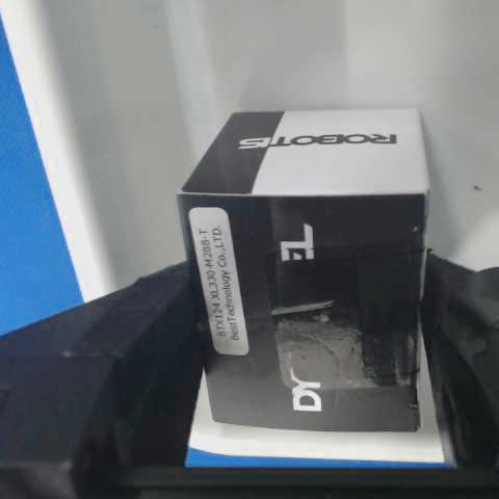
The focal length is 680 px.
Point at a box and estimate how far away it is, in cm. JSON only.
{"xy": [304, 203], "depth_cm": 12.9}
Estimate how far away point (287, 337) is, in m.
0.147
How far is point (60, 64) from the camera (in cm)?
13.8
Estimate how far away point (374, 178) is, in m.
0.134
